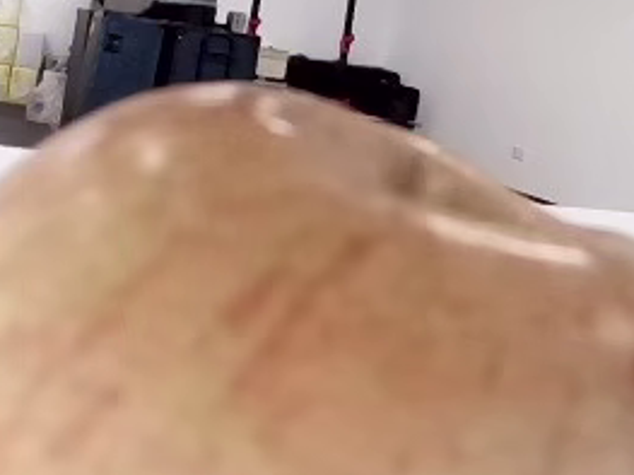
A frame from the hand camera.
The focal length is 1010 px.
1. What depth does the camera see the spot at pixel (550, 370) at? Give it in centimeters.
5.2 centimeters
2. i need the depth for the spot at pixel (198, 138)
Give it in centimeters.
6.4 centimeters
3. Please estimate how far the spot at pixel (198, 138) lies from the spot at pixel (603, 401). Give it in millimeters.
30 millimeters
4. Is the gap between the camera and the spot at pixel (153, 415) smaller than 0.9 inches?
no
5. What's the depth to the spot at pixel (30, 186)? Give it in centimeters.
6.5 centimeters
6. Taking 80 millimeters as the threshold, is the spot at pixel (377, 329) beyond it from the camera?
no
